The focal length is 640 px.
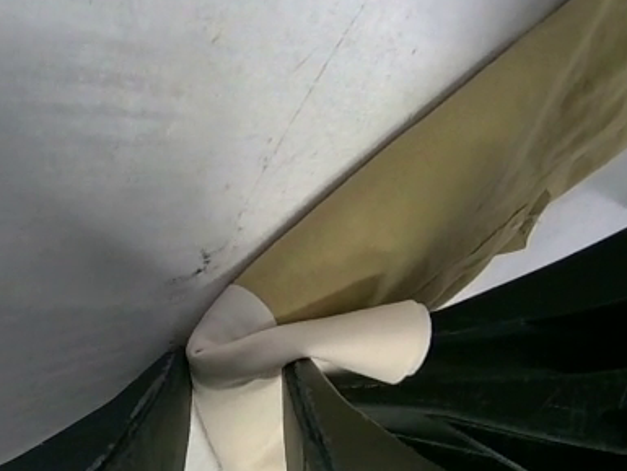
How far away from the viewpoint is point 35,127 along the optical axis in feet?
0.293

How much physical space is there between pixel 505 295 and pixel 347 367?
0.149 ft

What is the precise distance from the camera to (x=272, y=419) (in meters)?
0.169

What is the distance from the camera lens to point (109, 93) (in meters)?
0.096

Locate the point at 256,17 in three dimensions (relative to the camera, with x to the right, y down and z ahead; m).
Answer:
(-0.010, -0.036, 0.109)

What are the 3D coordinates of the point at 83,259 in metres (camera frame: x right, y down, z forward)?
(-0.040, 0.004, 0.109)

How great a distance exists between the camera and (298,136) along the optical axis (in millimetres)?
135

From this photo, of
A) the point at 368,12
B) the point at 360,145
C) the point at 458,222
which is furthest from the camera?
the point at 458,222

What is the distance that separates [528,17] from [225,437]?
0.454 ft

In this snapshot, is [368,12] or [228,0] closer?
[228,0]

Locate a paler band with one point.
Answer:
[505, 165]

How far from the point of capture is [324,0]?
0.119 m

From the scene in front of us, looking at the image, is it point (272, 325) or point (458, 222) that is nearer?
point (272, 325)

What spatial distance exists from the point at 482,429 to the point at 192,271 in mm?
82

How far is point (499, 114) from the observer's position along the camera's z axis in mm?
179

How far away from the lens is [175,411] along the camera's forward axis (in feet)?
0.379

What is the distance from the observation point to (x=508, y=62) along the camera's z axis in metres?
0.179

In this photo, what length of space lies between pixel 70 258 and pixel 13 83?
0.109 feet
